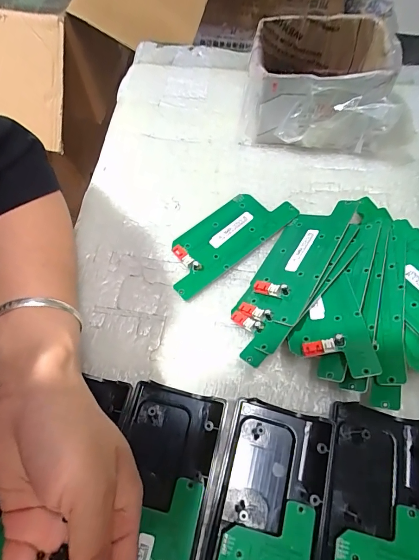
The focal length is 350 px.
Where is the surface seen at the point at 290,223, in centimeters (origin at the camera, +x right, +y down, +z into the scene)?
(7.5, -5.3, 32.9)

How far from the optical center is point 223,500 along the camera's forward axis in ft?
0.777

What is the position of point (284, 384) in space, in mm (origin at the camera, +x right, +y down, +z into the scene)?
(57, 80, 272)

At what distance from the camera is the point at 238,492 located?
0.240 meters

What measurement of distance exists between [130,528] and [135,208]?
252 mm

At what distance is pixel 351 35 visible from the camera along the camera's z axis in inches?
14.19

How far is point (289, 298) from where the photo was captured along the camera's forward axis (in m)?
0.276

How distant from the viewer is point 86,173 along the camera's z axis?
95.1 centimetres

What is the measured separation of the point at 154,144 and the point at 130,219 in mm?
103

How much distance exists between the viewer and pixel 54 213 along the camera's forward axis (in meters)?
0.274

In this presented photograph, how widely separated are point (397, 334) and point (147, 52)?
0.422m

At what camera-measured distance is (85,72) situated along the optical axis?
76.5 cm

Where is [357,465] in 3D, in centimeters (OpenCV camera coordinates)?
(10.3, 13.0, 24.8)

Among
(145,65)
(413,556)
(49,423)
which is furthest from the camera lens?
(145,65)

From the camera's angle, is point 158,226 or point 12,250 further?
point 158,226

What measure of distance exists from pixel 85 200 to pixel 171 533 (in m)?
0.289

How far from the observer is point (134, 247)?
320 millimetres

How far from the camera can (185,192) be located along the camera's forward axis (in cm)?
34.8

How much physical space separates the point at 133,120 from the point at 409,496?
42.0 centimetres

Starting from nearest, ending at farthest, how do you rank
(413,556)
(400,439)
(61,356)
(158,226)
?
(61,356) < (413,556) < (400,439) < (158,226)

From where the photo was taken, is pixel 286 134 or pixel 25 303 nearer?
pixel 25 303

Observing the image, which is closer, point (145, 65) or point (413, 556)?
point (413, 556)

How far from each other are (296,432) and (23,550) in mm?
175
